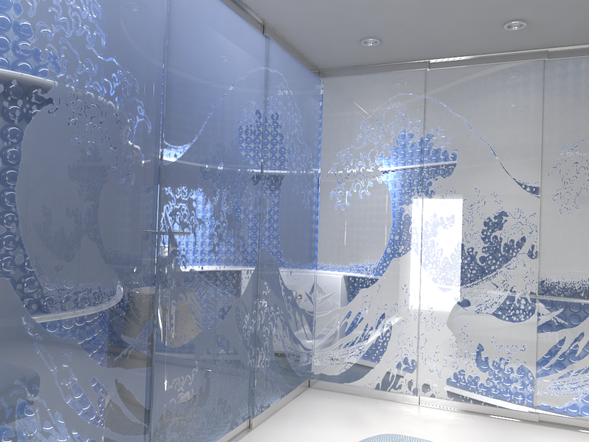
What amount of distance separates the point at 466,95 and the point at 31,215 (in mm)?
3277

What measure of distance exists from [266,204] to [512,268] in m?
1.91

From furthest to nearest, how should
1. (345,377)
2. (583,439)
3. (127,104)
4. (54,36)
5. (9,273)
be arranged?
(345,377), (583,439), (127,104), (54,36), (9,273)

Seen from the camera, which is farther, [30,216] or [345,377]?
[345,377]

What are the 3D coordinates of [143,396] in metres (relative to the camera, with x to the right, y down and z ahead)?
(-0.73, 0.85, 2.47)

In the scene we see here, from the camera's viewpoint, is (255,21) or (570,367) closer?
(255,21)

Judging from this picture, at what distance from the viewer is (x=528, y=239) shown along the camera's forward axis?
149 inches

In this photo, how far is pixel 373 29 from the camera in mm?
3507

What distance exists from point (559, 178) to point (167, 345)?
2987mm

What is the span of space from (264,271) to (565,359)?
2.26 meters

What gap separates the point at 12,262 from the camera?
180 centimetres

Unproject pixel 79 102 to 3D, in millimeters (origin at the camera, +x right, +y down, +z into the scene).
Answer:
(-869, -479, 2058)

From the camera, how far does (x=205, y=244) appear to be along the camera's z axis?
9.48 ft

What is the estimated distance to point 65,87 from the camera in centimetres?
199

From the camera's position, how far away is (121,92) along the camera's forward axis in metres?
2.28

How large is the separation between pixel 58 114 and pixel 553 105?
11.1 ft

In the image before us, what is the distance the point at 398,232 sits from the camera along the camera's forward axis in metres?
4.14

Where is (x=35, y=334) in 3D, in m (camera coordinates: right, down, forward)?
(-0.96, 0.42, 1.90)

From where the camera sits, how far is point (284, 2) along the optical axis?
3.15 m

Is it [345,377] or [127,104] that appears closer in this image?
[127,104]

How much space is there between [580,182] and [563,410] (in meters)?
1.64

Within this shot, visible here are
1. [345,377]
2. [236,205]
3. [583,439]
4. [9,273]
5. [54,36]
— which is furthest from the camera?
[345,377]

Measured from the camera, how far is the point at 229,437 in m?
3.19
